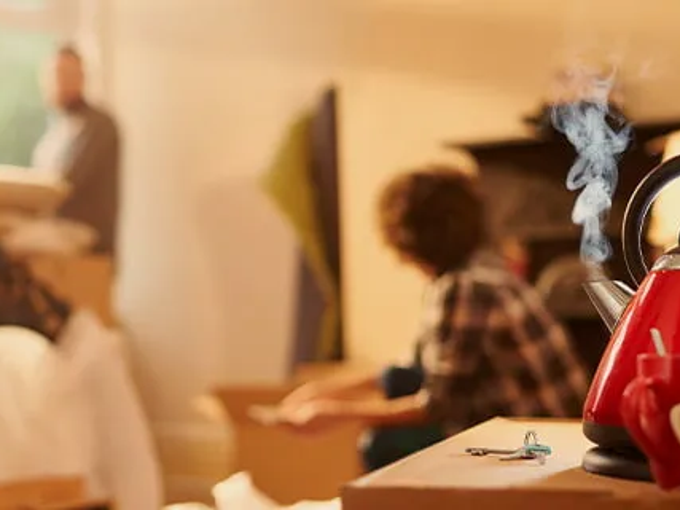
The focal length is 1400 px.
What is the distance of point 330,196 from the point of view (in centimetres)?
507

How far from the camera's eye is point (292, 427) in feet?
9.25

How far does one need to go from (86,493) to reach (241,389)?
940mm

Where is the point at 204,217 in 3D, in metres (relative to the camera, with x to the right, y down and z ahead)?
(-0.53, -0.15, 5.53)

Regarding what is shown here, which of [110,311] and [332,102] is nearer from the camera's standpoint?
[110,311]

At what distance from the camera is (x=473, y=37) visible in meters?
4.73

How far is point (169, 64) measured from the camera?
5.62 m

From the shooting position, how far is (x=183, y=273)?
5.58 m

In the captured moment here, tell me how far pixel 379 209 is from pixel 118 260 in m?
2.80

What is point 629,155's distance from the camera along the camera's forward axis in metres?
1.51

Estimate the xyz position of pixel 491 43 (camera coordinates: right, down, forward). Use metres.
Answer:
(0.50, -0.70, 4.67)

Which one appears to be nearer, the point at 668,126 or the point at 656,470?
the point at 656,470

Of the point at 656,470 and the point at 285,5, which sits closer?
the point at 656,470

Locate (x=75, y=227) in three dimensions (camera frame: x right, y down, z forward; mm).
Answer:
(-798, -84, 4226)

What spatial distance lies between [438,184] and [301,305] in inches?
93.9

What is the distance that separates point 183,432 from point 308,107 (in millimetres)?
1393

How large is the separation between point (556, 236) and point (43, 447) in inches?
66.3

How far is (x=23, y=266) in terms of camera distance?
361cm

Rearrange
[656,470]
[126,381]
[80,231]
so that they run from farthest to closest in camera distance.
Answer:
[80,231] > [126,381] > [656,470]

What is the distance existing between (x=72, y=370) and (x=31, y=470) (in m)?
0.31

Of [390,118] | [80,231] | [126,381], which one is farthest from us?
[390,118]

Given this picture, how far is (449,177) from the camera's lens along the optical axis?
288 cm

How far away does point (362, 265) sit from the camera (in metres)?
5.01
